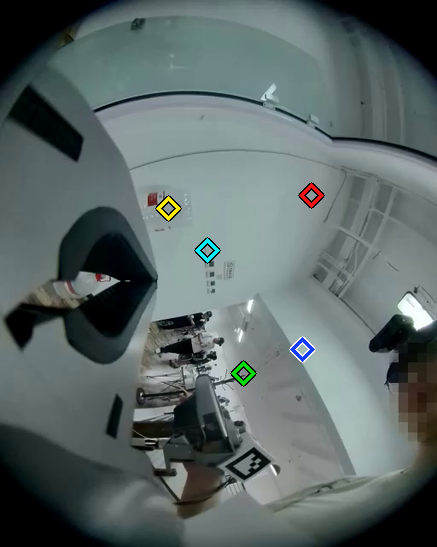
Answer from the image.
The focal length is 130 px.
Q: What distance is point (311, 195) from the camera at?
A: 1040 millimetres
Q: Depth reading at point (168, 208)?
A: 653 millimetres
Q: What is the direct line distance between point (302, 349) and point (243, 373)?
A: 5093 millimetres
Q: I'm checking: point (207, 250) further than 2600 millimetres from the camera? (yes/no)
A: no
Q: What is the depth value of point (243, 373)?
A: 4901 millimetres
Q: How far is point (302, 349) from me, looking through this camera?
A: 1207 millimetres
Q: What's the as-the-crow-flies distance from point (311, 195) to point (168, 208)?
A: 1387 millimetres
